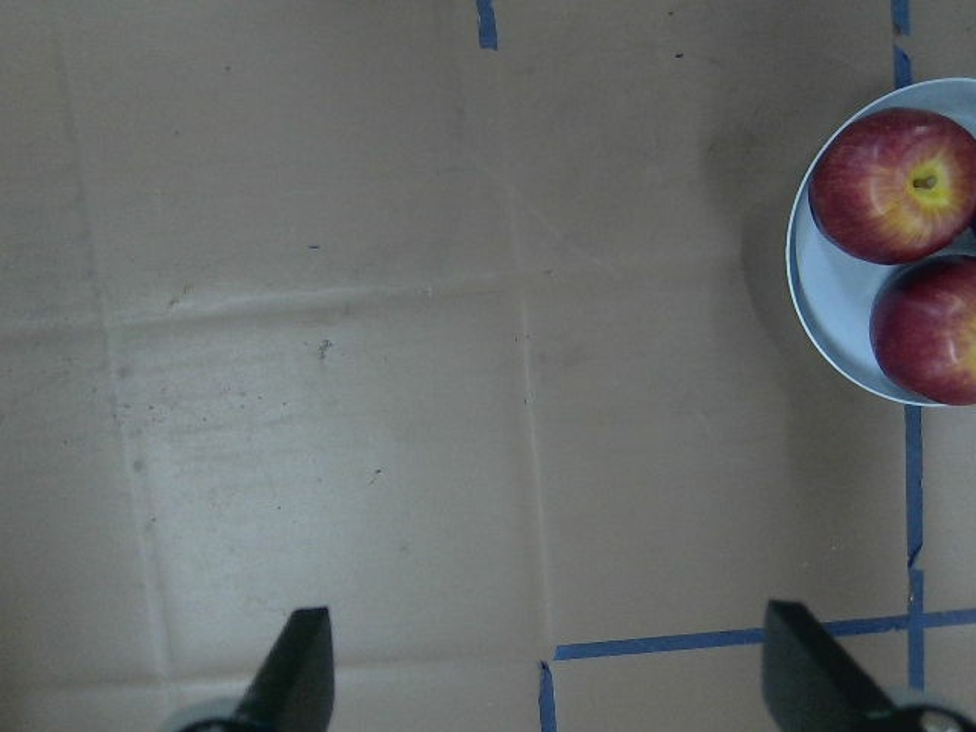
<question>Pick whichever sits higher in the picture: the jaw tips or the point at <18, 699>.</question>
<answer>The jaw tips.</answer>
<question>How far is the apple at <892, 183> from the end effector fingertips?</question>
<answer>30 centimeters.</answer>
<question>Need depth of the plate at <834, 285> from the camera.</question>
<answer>41 centimeters.</answer>
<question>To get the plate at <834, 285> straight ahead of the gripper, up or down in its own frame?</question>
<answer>Up.</answer>
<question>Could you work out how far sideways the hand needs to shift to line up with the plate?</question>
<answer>19 centimeters to the right.</answer>
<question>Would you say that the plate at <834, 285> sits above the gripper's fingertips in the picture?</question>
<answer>Yes.</answer>
